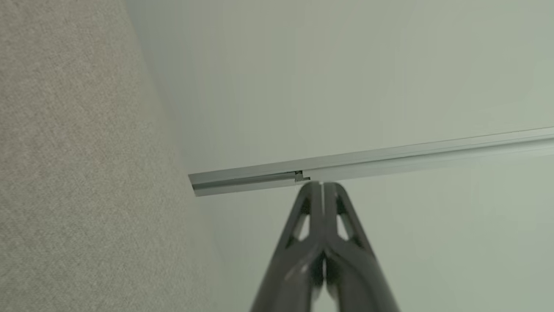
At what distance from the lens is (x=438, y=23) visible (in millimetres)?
630

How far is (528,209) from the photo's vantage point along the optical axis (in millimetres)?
838

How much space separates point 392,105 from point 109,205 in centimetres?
58.1

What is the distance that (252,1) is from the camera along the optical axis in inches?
24.73

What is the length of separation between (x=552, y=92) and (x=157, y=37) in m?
0.784

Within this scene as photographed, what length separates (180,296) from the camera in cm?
37.0

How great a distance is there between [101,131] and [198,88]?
0.436m

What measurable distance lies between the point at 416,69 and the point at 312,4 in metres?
0.234

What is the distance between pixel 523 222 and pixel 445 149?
0.346 m

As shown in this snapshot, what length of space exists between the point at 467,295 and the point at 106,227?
1056mm

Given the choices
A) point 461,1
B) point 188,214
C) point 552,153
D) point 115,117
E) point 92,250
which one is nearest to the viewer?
point 92,250

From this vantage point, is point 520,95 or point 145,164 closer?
point 145,164

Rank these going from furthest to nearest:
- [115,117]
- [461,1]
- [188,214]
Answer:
[461,1] > [188,214] > [115,117]

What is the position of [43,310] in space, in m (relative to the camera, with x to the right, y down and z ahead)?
(-0.124, 0.083, 0.206)

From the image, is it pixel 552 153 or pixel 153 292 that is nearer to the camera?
pixel 153 292

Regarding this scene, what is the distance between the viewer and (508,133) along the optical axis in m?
0.733

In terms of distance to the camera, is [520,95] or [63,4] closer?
[63,4]

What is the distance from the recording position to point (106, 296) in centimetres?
25.7

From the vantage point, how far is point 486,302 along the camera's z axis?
100.4cm

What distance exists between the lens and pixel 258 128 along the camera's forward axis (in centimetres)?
75.2

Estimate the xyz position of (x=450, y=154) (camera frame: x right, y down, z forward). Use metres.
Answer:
(0.398, -0.005, 0.774)

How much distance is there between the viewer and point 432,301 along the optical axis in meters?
1.003

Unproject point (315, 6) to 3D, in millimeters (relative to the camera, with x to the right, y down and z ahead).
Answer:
(70, -261, 627)
